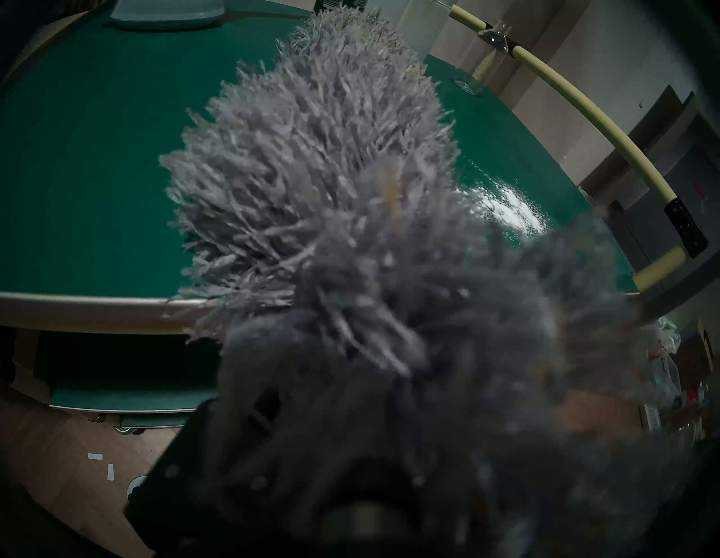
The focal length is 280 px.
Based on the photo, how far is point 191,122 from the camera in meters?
0.153

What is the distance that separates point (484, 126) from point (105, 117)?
1.425 feet

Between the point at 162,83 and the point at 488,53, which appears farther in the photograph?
the point at 488,53

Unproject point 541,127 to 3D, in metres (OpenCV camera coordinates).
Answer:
(1.345, -1.073, 1.739)

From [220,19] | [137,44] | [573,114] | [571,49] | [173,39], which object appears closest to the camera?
[137,44]

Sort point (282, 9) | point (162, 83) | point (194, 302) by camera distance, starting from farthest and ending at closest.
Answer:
point (282, 9) → point (162, 83) → point (194, 302)

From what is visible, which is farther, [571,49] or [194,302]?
[571,49]

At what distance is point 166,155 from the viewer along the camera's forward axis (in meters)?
0.125

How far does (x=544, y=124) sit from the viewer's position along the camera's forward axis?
1.719 meters

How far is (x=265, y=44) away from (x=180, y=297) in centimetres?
30.9

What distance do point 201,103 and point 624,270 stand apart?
0.509 m

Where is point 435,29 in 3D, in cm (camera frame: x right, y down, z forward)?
(10.8, -32.9, 31.0)

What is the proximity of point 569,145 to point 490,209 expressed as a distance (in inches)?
102.03

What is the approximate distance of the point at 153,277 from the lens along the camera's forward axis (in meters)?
0.099

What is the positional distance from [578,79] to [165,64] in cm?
234.1

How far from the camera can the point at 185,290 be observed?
10.1 centimetres

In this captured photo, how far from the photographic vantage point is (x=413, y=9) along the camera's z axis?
0.966ft

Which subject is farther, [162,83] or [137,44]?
[137,44]

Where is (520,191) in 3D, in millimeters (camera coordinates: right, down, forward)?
(183, -95, 284)

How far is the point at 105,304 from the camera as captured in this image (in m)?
0.088

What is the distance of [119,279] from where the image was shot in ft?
0.306

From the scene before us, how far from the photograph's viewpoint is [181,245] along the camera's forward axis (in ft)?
0.361

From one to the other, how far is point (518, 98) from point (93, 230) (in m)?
2.160
